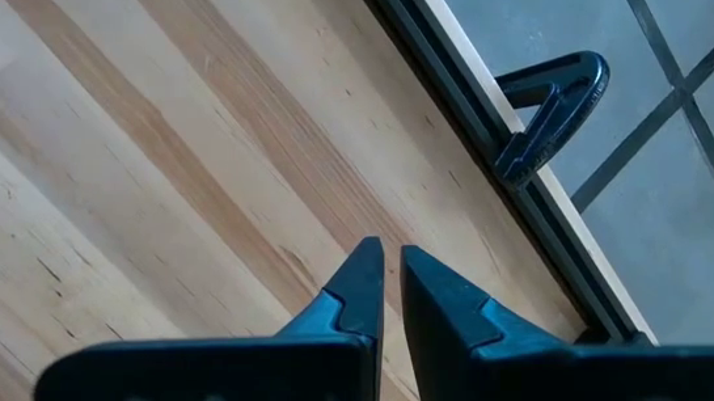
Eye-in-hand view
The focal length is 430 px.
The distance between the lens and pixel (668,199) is 1552 mm.
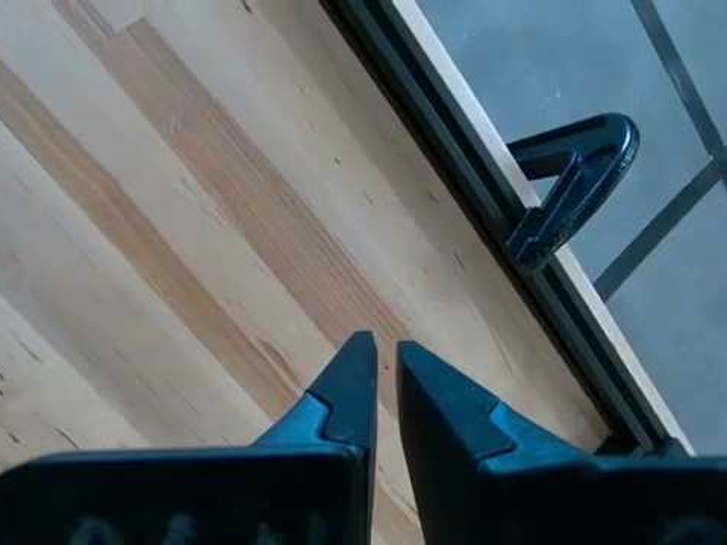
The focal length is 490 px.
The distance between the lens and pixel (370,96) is 240 mm.
